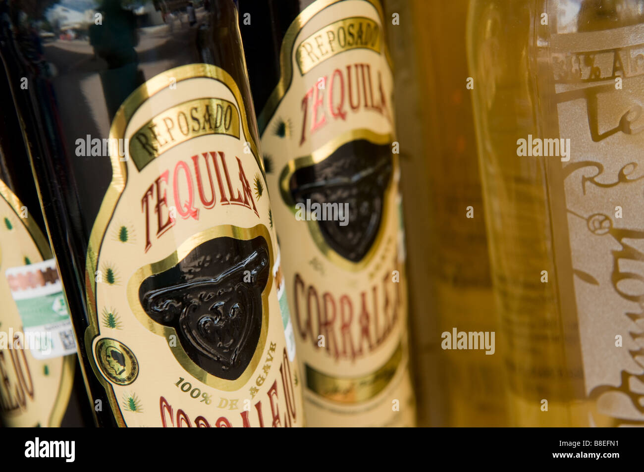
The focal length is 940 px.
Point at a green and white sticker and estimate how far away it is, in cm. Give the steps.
Position in the image: (42, 309)
Endpoints: (28, 264), (57, 356)
Size in the image = √((57 - 28)² + (356 - 264)²) = 96 px
True size ≈ 3.1 cm
Depth = focal length · true size / size in the image = 940 · 3.1 / 96 = 30.4 cm
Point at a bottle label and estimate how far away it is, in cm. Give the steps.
Position in the image: (188, 265)
Endpoints: (173, 69), (201, 424)
Size in the image = √((201 - 173)² + (424 - 69)²) = 356 px
True size ≈ 10.6 cm
Depth = focal length · true size / size in the image = 940 · 10.6 / 356 = 28.0 cm
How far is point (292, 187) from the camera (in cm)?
33.1
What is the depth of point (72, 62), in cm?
26.3
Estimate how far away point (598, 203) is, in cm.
32.1
